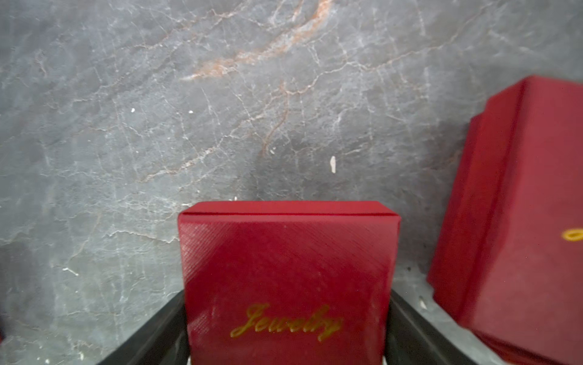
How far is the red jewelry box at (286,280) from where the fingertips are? Approx. 2.8 cm
